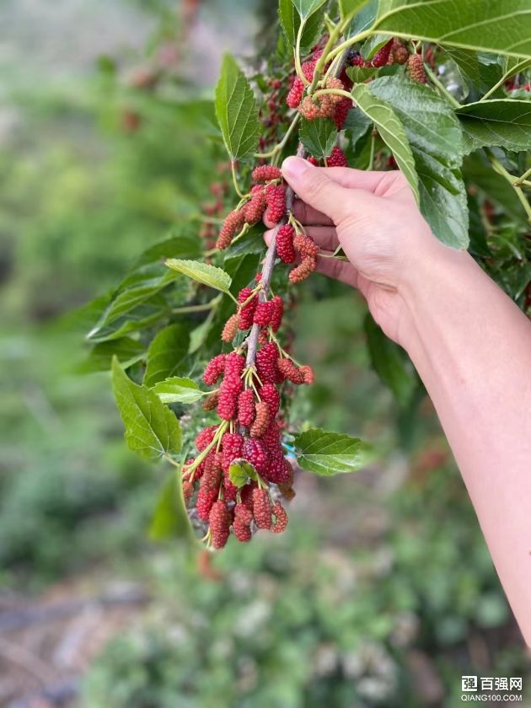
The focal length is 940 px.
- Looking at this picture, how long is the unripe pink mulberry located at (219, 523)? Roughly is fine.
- 1 inch
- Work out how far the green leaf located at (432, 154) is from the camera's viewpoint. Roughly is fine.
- 19 inches
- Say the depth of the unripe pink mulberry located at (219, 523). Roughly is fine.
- 19 inches
